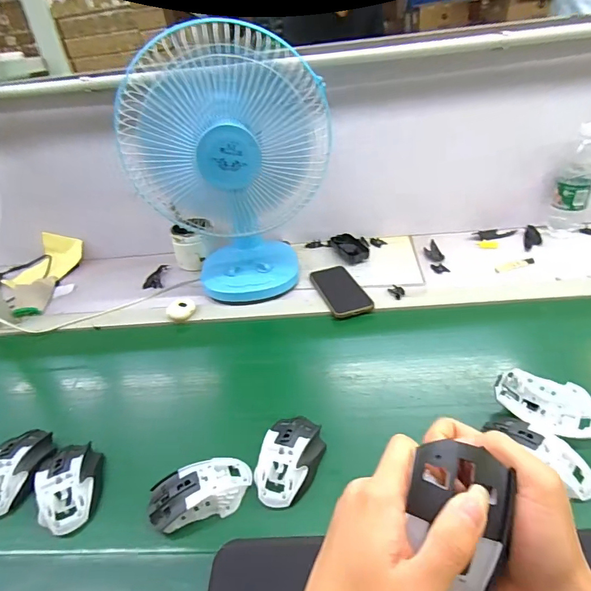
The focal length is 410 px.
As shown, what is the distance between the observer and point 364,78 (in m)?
0.857

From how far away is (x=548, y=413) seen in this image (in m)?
0.509

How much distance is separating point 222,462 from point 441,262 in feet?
1.917

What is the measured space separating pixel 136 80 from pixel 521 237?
791mm

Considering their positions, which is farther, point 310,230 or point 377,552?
point 310,230

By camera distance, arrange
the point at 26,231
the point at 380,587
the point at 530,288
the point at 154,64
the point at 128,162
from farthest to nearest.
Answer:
the point at 26,231
the point at 530,288
the point at 128,162
the point at 154,64
the point at 380,587

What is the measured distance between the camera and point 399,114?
0.890 m

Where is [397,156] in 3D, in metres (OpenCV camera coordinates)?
(0.232, -0.316, 0.934)

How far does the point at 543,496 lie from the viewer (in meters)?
0.221

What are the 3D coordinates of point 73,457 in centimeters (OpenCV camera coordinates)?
(-27.2, 19.8, 50.3)

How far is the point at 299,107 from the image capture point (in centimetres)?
60.7

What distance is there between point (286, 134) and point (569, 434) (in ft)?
1.799

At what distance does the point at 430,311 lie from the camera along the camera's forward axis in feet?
2.368

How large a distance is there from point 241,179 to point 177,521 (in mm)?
481

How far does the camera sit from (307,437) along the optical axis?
49.3 centimetres

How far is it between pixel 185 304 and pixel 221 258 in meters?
0.132

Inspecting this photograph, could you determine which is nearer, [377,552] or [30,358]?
[377,552]

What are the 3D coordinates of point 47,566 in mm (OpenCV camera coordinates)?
(-257, 281, 425)

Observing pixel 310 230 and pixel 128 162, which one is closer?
pixel 128 162

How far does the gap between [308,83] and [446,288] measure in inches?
16.79

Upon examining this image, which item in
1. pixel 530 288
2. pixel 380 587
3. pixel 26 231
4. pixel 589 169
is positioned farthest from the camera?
pixel 26 231

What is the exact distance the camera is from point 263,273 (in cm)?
79.2

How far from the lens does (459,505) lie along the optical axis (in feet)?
0.697
